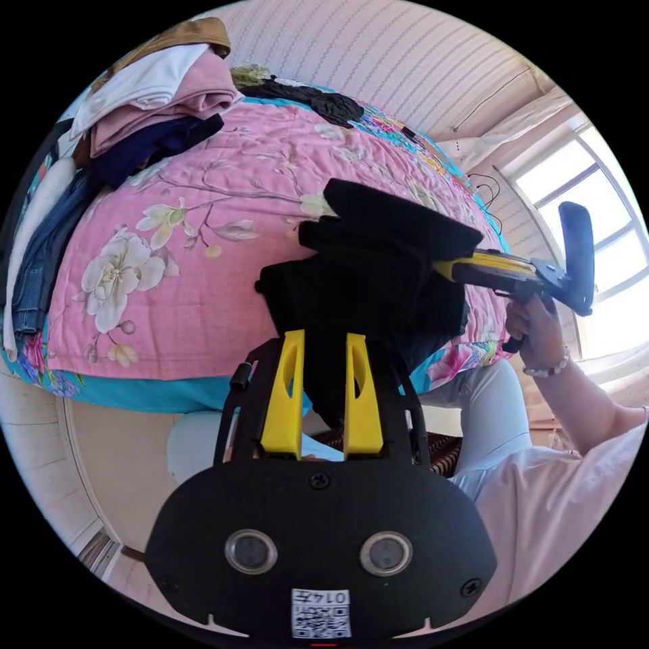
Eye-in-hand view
What's the z-distance of pixel [249, 185] from the camera? Answer: The camera sees pixel [249, 185] at a depth of 24.2 cm.
Depth reading at pixel [278, 445]? Answer: In camera coordinates, pixel [278, 445] has a depth of 6.0 cm.
How far is pixel [288, 209] from where the picture was taken? Answer: The image puts pixel [288, 209] at a depth of 26.0 cm.
which is nearer, pixel [395, 172] or pixel [242, 184] Answer: In the comparison between pixel [395, 172] and pixel [242, 184], the closer to the camera is pixel [242, 184].
how far past pixel [186, 357] is pixel [248, 242], depth-wise Answer: The range offset of pixel [248, 242] beyond pixel [186, 357] is 4.3 cm.
What distance separates pixel [186, 357] from pixel [248, 242]? Answer: The direct distance between pixel [186, 357] and pixel [248, 242] works out to 16.6 cm.
